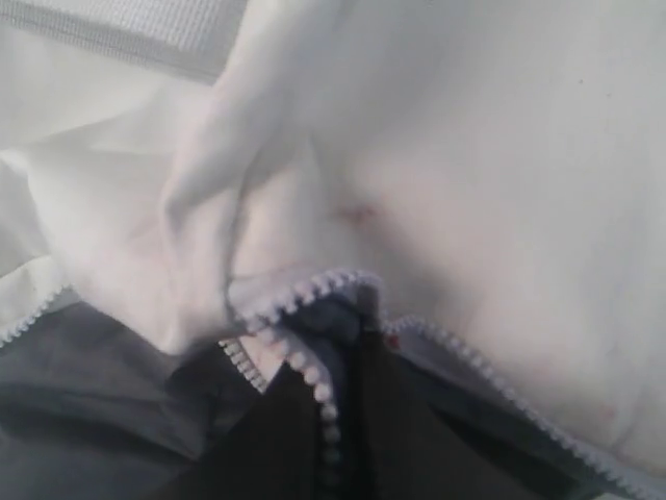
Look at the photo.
Could you estimate how far pixel (x=278, y=381) is from the camera?
[A] 43.3 centimetres [B] 9.2 centimetres [C] 15.4 centimetres [D] 25.8 centimetres
B
Report the depth value at pixel (x=295, y=368).
[A] 9.5 centimetres [B] 4.6 centimetres
A
How far into the scene is pixel (x=479, y=479), counting from the camera?
[A] 6.5 centimetres [B] 11.9 centimetres
A
Give me the depth of pixel (x=343, y=376).
[A] 4.6 centimetres [B] 1.1 centimetres [C] 2.2 centimetres [D] 9.6 centimetres
D
